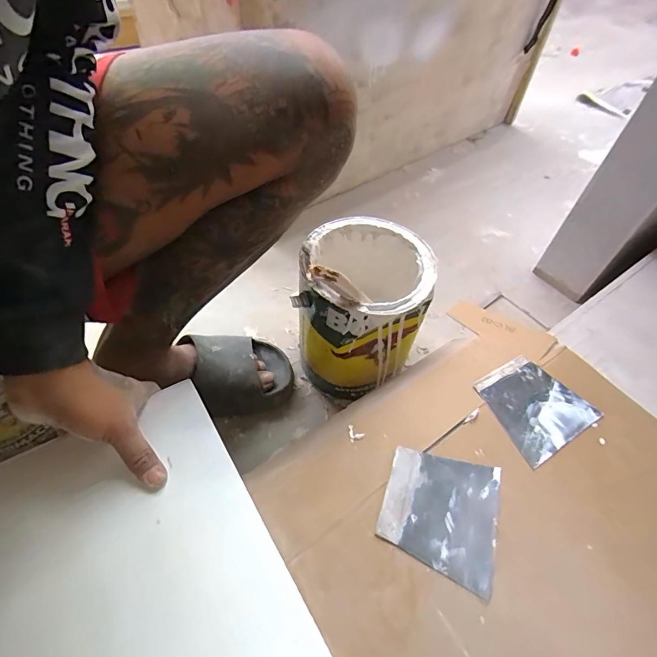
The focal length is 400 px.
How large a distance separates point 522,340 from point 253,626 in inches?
16.44

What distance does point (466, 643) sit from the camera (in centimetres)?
30.6

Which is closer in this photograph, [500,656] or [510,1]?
[500,656]

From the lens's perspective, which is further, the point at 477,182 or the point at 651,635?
the point at 477,182

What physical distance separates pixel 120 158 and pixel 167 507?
0.288 metres

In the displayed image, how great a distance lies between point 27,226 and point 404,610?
1.326 feet

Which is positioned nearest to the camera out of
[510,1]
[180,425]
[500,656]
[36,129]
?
[36,129]

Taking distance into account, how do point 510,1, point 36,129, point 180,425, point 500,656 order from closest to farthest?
point 36,129 < point 500,656 < point 180,425 < point 510,1

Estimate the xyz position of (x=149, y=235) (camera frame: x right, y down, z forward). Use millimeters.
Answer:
(-162, -84, 362)

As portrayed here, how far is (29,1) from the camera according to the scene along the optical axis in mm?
190

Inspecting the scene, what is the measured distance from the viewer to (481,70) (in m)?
0.927

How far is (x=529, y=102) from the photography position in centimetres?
168.5

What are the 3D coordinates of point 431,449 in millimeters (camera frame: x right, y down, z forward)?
(101, 118, 394)

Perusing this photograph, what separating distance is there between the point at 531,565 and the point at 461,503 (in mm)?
71

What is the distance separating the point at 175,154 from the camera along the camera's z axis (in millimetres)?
327

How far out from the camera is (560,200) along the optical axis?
0.938 m

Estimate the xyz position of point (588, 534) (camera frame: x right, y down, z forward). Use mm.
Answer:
(232, 184, 358)

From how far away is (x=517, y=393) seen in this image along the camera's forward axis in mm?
441

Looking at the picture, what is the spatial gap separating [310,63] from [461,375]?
35.3 cm

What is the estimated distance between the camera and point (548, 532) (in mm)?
359

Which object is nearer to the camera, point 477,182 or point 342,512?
point 342,512

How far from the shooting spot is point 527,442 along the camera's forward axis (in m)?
0.407

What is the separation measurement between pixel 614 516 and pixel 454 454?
148 millimetres
